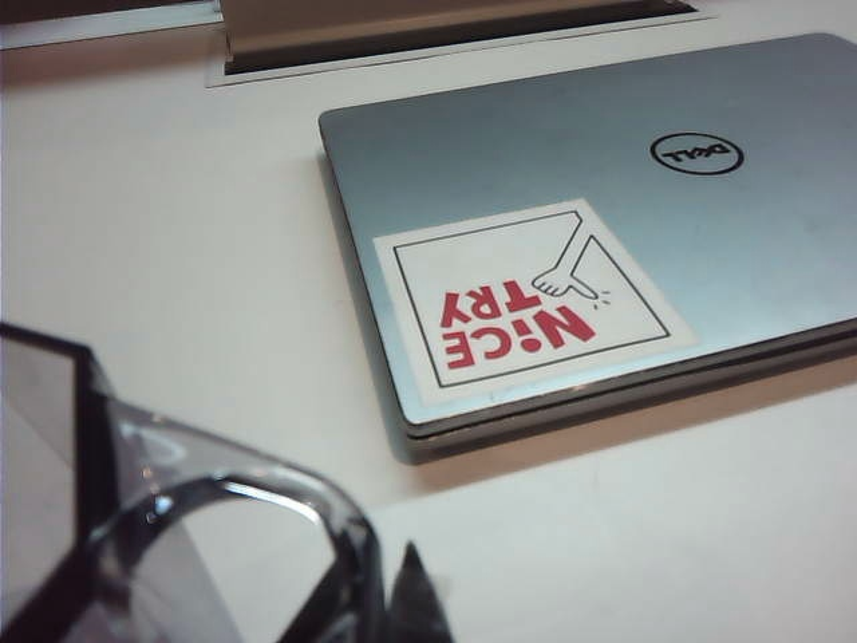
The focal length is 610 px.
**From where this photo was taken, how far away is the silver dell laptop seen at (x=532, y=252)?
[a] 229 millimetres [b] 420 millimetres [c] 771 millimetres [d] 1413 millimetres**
a

